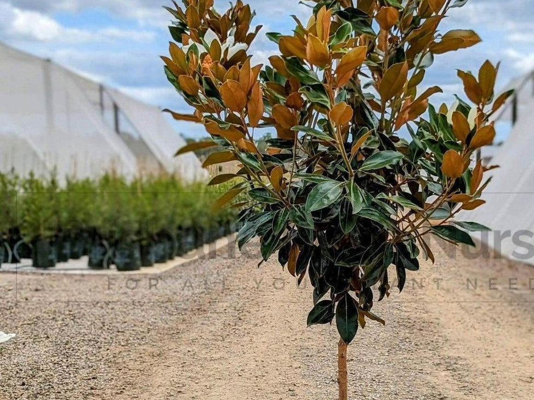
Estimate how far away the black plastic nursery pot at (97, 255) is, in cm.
821.1
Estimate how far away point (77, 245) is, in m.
8.766
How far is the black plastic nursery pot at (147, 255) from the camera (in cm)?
854.7
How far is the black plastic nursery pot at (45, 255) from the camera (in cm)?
812.5
